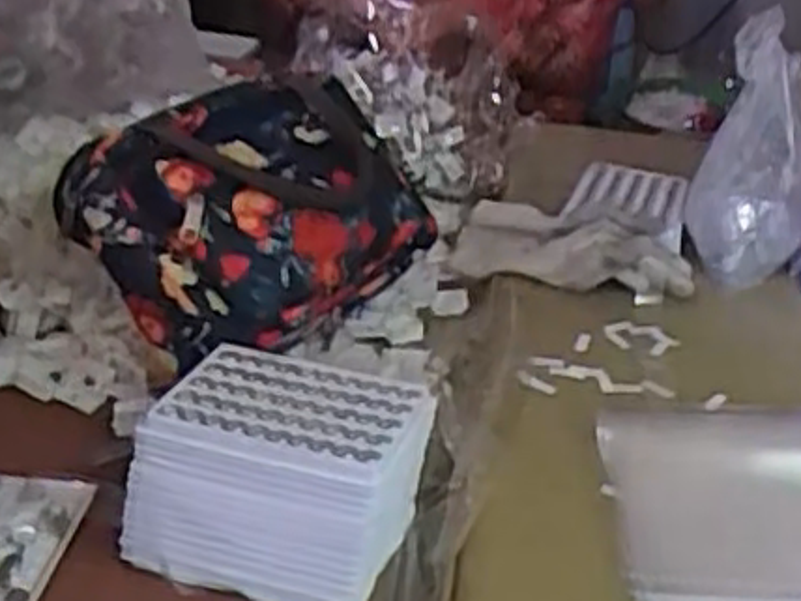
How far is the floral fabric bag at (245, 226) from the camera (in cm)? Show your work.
Endpoints: (118, 289), (373, 130)
True span ≈ 20.0 cm
Span in the image = sqrt((373 - 118)^2 + (289 - 130)^2) = 301 px
Focal length ≈ 1200 px
Depth = focal length * true span / span in the image = 1200 * 20.0 / 301 = 79.7 cm
